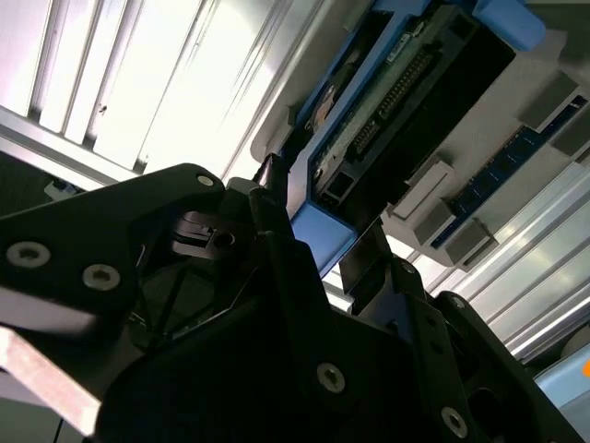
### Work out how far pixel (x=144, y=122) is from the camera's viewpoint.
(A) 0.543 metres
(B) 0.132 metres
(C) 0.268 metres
C

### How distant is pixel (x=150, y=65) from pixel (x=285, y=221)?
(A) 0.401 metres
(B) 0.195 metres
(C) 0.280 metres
B

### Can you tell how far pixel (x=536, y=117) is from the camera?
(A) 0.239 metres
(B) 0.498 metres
A

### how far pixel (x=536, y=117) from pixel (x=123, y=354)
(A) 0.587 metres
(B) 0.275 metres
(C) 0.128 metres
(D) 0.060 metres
B

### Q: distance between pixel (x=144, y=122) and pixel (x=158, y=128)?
0.011 metres

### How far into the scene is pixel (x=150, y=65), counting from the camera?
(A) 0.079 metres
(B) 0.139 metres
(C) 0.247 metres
C

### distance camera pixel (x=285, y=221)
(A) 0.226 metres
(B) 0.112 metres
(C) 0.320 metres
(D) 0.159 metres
B

